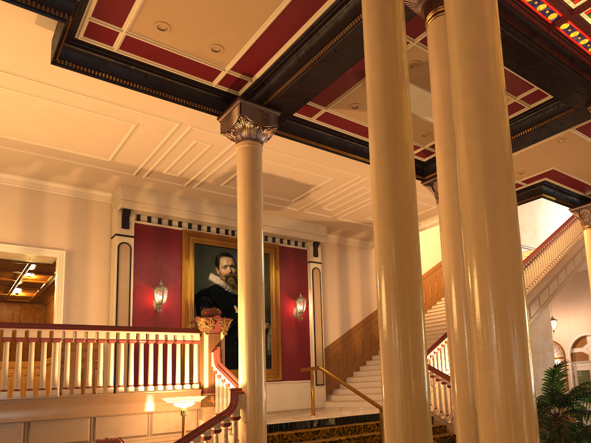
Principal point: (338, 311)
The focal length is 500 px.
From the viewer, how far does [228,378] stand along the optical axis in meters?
6.93

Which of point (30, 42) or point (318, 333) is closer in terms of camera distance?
point (30, 42)

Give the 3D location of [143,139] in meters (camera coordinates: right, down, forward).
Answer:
(-3.26, -2.88, 8.46)

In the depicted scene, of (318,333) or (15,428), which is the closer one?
(15,428)

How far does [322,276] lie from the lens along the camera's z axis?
45.7ft

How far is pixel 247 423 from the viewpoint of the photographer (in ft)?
20.5

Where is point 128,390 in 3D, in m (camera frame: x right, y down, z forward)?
(-2.74, 1.07, 6.68)

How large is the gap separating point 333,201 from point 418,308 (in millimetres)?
8458

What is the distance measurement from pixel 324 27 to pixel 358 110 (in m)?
1.98

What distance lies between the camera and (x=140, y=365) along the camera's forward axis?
6.82 m

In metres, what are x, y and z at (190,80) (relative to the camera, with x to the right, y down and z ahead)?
(-1.98, -3.08, 6.70)

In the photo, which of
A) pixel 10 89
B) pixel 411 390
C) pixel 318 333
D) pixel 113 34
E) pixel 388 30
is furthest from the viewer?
pixel 318 333

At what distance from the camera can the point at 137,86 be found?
639 centimetres

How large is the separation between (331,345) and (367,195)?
4336mm

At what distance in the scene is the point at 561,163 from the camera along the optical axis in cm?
1001

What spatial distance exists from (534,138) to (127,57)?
6210 mm

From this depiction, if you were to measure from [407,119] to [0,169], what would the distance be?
869cm

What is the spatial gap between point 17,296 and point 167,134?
768 centimetres

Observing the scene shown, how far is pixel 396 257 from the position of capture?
369 centimetres

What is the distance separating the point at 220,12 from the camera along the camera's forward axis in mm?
5571

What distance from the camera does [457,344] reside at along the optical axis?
13.7 feet

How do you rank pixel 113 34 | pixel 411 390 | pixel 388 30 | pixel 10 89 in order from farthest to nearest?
1. pixel 10 89
2. pixel 113 34
3. pixel 388 30
4. pixel 411 390

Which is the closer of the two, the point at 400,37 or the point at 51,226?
the point at 400,37
